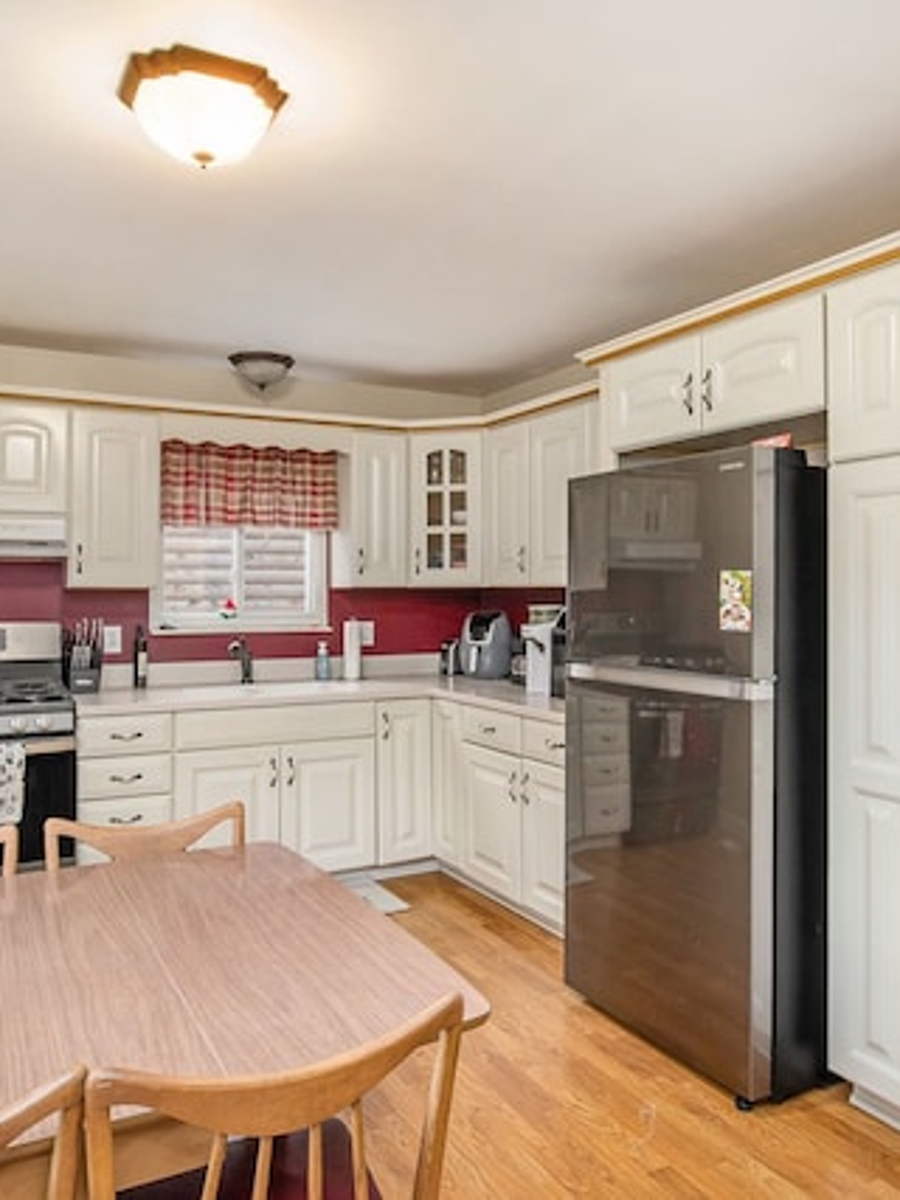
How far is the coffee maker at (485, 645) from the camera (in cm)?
463.3
